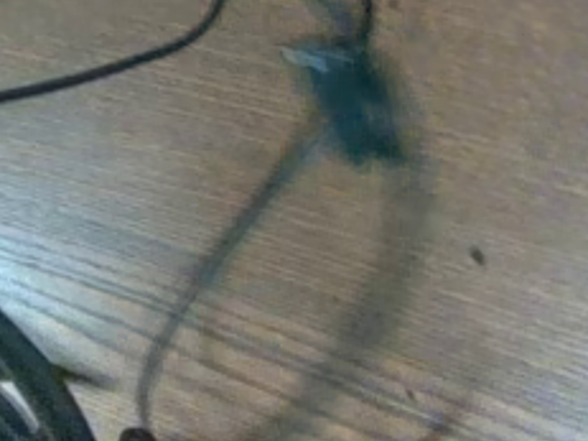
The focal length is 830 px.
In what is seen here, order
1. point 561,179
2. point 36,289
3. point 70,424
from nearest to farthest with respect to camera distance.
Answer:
point 70,424
point 561,179
point 36,289

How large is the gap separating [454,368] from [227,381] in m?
0.07

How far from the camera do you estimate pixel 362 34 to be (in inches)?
10.03

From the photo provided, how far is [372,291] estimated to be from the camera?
273 mm

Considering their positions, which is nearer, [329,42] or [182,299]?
[329,42]

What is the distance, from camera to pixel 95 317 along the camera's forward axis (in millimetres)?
304

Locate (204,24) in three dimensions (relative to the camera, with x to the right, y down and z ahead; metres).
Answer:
(-0.029, -0.064, 0.266)

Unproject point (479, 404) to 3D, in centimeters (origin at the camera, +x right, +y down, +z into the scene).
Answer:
(5.4, 5.5, 27.3)

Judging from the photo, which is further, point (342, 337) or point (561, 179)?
point (342, 337)

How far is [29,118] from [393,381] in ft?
0.51

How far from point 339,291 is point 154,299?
0.219 feet

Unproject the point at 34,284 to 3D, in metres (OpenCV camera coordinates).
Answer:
(-0.100, 0.025, 0.308)

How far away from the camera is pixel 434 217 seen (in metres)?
0.26

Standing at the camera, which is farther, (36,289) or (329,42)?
(36,289)

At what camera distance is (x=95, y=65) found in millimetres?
280

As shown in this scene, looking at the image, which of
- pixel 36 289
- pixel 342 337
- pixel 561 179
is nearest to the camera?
pixel 561 179

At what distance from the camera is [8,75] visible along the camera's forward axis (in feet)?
0.95

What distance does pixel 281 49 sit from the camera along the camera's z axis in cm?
26.2

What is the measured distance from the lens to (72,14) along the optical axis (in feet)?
0.91

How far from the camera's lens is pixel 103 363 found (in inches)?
12.11

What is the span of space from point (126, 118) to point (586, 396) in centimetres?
16.4

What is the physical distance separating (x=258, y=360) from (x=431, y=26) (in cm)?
12.2

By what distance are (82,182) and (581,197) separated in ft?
0.52
